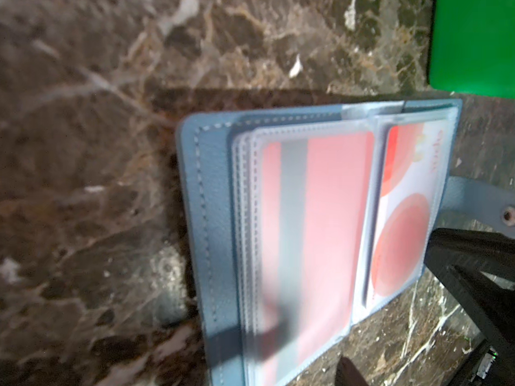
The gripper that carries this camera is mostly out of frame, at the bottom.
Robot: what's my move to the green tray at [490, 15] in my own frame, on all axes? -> Right: 3.2 in / up: 4.1 in / forward: 2.3 in
